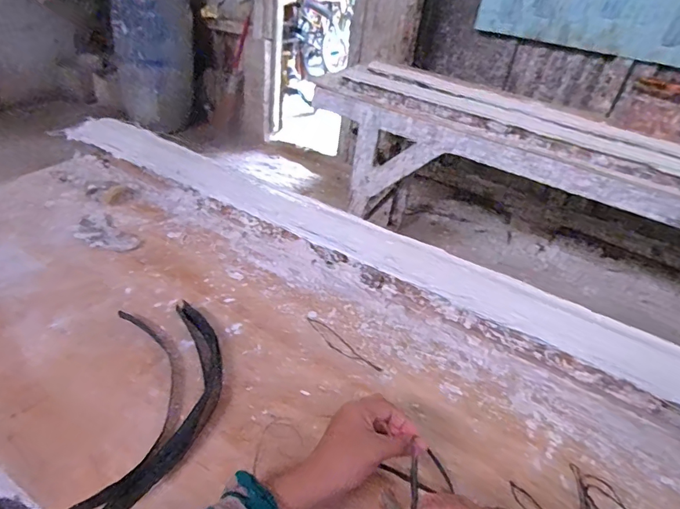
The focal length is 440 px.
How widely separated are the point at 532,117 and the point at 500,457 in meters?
1.13

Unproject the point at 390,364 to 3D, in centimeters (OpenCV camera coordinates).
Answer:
(6.5, 14.8, 59.2)

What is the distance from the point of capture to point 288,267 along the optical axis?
0.72m

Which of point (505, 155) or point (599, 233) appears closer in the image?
point (505, 155)

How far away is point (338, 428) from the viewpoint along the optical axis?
0.43 meters

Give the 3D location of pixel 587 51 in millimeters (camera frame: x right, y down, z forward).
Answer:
(1084, -894, 2038)

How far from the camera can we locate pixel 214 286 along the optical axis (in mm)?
659

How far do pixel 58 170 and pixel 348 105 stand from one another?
3.194ft

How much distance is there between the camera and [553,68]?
213.2 centimetres

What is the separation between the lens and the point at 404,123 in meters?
1.49

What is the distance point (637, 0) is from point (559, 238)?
1.06 meters

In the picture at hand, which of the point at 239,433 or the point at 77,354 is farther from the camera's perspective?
the point at 77,354

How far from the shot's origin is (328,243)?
2.351 feet

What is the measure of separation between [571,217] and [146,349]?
229.7 cm

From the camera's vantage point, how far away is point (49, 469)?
1.372 ft

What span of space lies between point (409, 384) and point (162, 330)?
0.33m

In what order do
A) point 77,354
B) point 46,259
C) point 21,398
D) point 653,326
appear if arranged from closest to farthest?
point 21,398 < point 77,354 < point 46,259 < point 653,326

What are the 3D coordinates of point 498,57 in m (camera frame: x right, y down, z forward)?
(0.769, -0.964, 2.229)

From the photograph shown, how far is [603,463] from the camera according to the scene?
0.52 meters

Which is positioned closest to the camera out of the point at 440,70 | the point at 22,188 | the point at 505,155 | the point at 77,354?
the point at 77,354

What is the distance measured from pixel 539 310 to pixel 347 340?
28.8 centimetres

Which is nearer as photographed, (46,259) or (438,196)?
(46,259)

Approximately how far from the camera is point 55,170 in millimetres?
873
